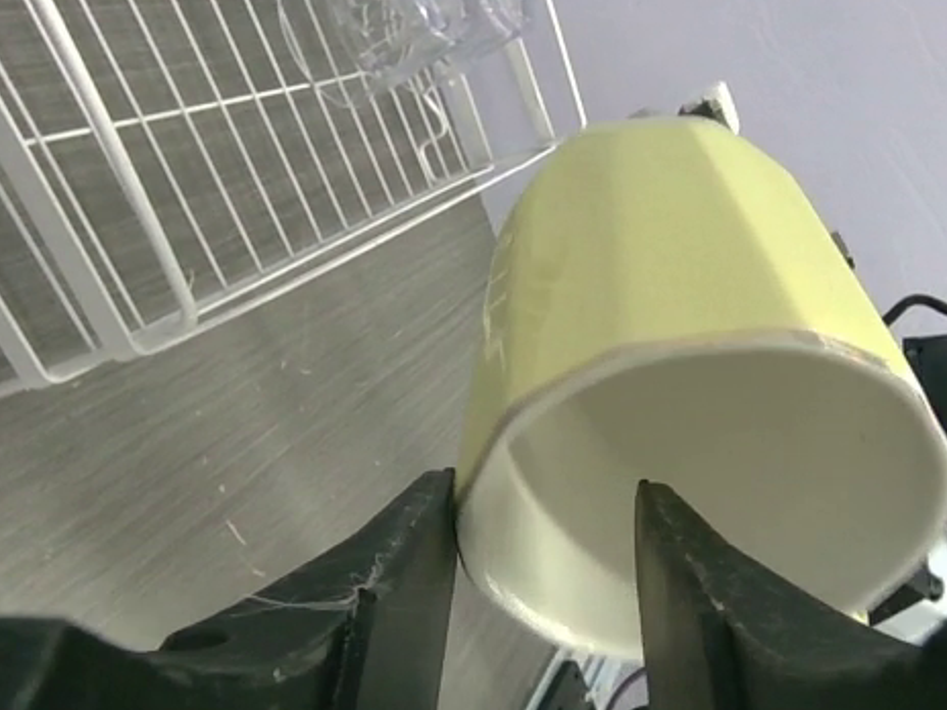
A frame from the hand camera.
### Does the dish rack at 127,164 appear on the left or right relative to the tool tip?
left

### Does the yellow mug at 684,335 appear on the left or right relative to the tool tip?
right

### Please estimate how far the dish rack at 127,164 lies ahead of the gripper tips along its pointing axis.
12.6 cm

